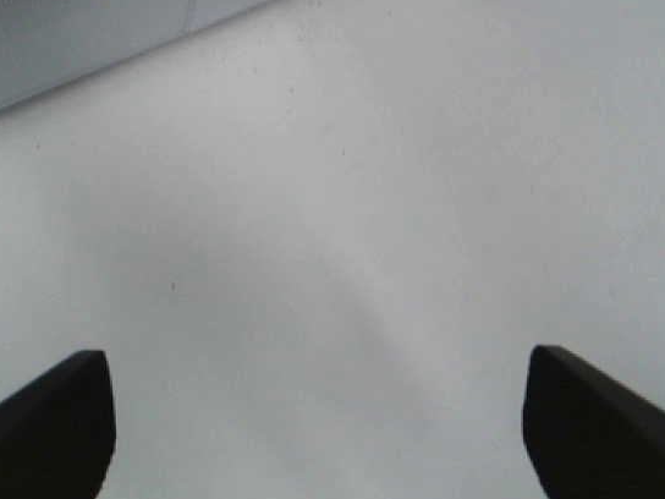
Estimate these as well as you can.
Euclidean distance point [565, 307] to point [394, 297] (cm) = 10.7
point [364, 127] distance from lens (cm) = 33.8
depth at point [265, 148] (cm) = 31.3
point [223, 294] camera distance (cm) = 28.2
